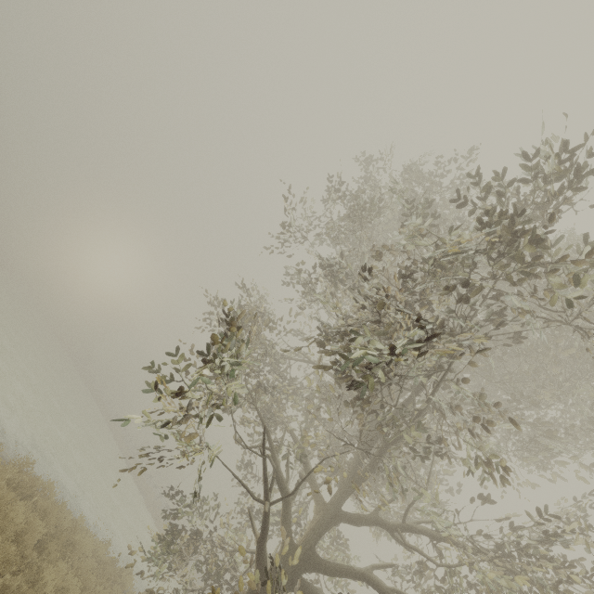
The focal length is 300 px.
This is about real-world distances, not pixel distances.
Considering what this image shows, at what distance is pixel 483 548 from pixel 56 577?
349 inches

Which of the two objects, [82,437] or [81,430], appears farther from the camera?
[81,430]

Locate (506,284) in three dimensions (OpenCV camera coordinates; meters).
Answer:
(6.79, -0.41, 9.63)

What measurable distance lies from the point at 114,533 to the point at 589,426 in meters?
20.6

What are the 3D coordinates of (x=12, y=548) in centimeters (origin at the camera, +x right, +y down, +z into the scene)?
(-514, 455, 537)

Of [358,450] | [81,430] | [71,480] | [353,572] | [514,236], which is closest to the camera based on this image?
[514,236]

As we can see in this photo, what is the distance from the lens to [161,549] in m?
8.37

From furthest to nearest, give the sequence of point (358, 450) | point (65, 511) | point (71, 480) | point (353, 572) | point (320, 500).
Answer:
point (71, 480), point (65, 511), point (320, 500), point (353, 572), point (358, 450)

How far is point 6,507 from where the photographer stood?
6.29m

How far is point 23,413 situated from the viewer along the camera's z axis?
47.4 ft

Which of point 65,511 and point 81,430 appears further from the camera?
point 81,430

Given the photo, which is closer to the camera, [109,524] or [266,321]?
[266,321]

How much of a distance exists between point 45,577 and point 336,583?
7.04 m

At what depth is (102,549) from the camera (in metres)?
9.83

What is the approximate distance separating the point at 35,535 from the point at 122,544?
10.7 metres

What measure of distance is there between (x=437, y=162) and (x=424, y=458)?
7803 millimetres

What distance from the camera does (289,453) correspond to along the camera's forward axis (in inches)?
295

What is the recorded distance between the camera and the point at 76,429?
23.9m

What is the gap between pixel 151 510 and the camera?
1078 inches
